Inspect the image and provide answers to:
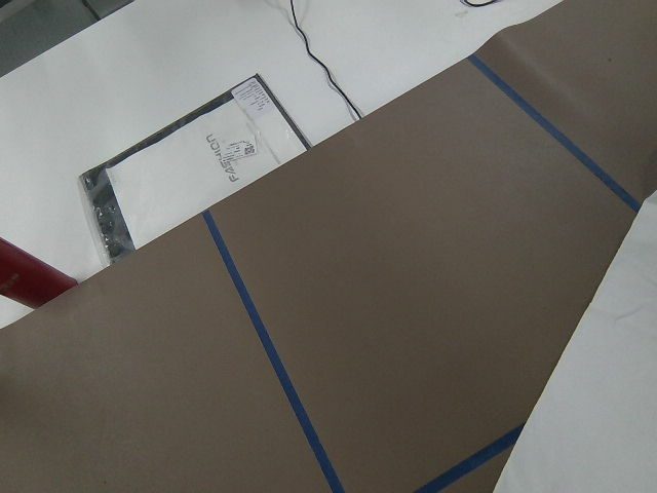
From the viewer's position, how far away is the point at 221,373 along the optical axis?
50.7 centimetres

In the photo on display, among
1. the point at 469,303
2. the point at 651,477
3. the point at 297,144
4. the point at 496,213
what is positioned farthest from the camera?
the point at 297,144

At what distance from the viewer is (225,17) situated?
3.102 ft

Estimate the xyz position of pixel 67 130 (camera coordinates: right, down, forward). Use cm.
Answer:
(-49.3, -22.3, 89.8)

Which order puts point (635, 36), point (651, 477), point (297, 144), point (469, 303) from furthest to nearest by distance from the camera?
point (297, 144) > point (635, 36) > point (469, 303) > point (651, 477)

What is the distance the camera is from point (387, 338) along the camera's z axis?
19.14 inches

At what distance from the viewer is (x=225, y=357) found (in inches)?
20.21

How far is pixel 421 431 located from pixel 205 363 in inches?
9.27

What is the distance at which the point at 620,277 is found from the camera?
1.514 ft

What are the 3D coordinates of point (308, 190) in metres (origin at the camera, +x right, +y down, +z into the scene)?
(-0.025, -0.072, 0.587)

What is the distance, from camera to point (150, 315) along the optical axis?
557 mm

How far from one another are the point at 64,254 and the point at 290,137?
0.407m

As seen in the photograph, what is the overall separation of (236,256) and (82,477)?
27.9 cm

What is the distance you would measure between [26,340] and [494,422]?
0.539m

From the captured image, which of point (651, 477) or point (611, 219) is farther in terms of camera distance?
point (611, 219)

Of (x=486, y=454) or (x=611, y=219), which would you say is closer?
(x=486, y=454)

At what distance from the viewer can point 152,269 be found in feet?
1.918

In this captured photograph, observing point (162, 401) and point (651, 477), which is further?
point (162, 401)

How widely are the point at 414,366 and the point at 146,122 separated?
0.664 metres

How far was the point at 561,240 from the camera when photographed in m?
0.492

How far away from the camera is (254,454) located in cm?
46.3

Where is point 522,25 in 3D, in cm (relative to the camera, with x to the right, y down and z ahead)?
(25.6, -29.7, 63.1)

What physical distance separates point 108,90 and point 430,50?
2.004 ft
